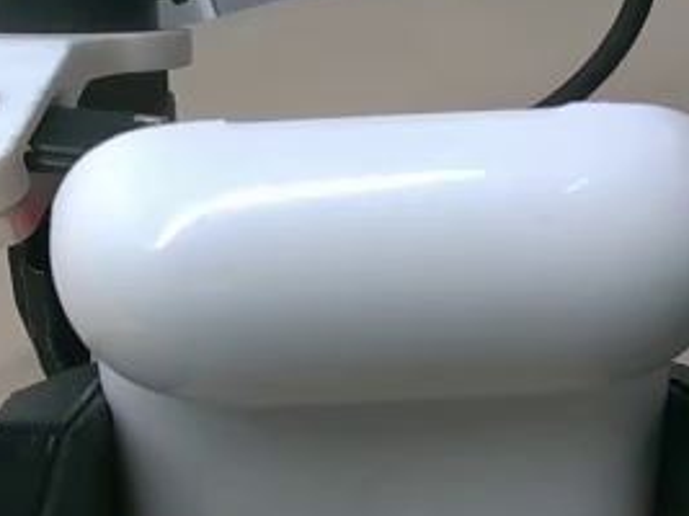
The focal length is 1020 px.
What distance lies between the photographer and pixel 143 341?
0.072 m

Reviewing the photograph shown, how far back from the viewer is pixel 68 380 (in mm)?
90

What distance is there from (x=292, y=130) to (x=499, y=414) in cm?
2.9

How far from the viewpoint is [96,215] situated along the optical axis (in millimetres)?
73

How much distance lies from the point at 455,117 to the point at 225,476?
35mm

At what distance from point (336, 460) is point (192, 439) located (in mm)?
12

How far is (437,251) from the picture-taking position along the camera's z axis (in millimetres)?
72

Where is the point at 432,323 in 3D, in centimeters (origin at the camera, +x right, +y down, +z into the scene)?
(0.6, 0.5, 7.2)

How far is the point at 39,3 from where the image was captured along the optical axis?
0.266 m

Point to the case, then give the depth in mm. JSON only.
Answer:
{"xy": [393, 377], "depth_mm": 75}

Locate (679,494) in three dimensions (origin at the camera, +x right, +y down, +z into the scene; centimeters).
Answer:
(2.9, 2.1, 8.9)

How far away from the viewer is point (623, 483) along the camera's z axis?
3.45 inches

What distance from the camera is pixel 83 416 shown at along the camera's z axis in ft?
0.269

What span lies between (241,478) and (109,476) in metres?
0.012

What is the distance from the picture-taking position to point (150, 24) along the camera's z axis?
282 mm
